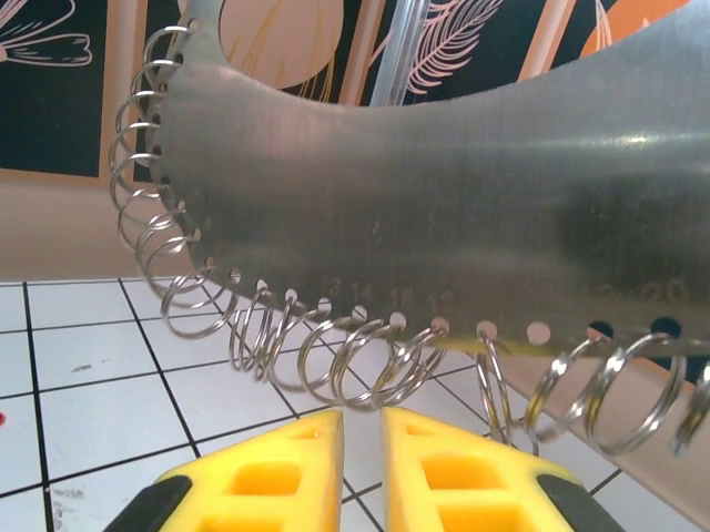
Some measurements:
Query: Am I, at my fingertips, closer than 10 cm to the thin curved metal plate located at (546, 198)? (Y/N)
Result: Y
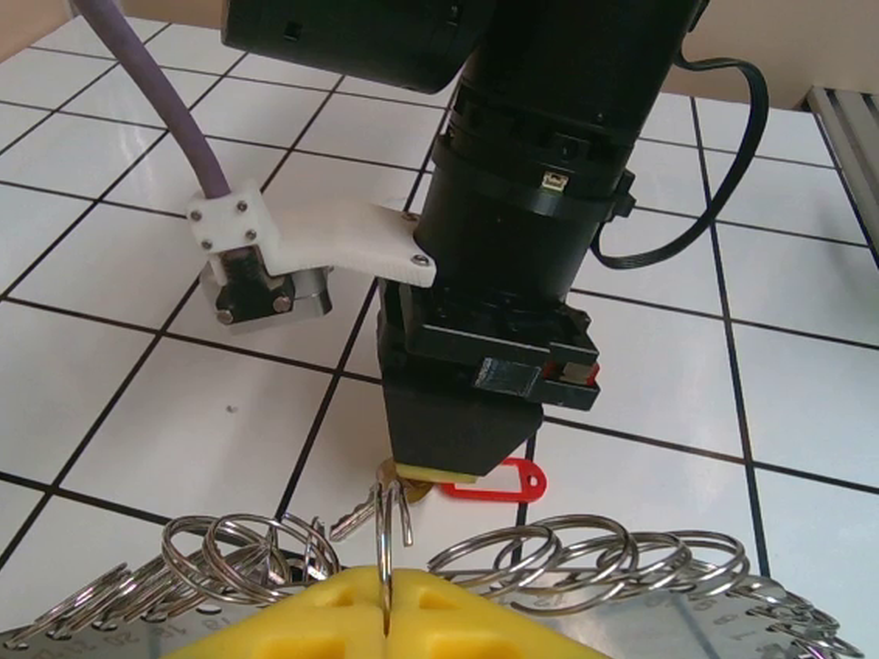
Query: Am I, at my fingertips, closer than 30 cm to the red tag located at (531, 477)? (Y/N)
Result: Y
